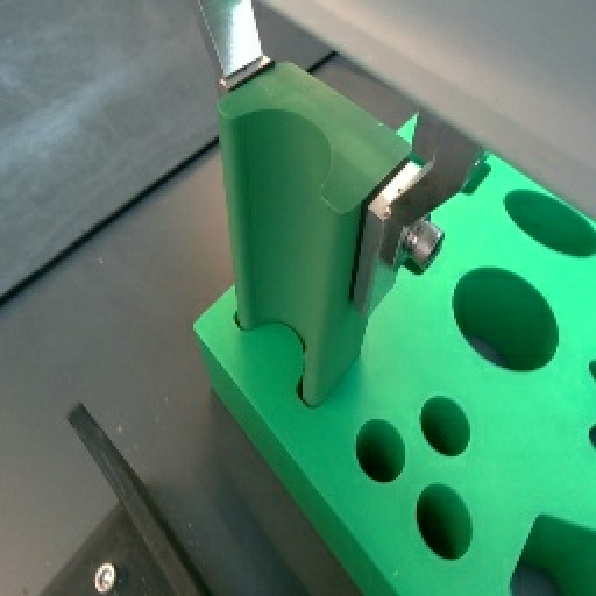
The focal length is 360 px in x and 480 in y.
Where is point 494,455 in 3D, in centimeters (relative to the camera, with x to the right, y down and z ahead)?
(8.7, 5.1, 15.4)

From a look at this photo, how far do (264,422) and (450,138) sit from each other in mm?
120

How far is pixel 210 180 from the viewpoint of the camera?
331 mm

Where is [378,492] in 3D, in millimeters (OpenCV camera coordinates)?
(36, 60, 149)

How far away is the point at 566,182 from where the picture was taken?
2.42 inches

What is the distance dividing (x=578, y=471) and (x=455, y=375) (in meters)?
0.054

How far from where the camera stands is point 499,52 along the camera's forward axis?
0.062 m

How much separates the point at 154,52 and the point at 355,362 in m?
0.293

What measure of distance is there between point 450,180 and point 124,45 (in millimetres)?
330

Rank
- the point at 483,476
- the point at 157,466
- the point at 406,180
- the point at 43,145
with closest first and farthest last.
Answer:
the point at 406,180
the point at 483,476
the point at 157,466
the point at 43,145

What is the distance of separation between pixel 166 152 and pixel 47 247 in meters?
0.115

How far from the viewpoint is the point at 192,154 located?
342 millimetres

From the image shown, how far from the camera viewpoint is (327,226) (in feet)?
0.355

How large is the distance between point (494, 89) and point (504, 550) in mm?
131

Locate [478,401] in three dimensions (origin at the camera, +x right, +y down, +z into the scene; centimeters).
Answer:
(8.6, 3.6, 16.6)

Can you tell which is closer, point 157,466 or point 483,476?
point 483,476

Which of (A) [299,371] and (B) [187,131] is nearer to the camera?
(A) [299,371]

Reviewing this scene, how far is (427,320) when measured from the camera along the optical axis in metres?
0.189

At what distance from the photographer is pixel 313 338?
5.62 inches

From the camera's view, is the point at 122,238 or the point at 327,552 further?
the point at 122,238

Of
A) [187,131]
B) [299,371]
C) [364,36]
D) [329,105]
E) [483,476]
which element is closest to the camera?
[364,36]

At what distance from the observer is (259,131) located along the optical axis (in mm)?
132

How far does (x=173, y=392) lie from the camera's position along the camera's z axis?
229 millimetres
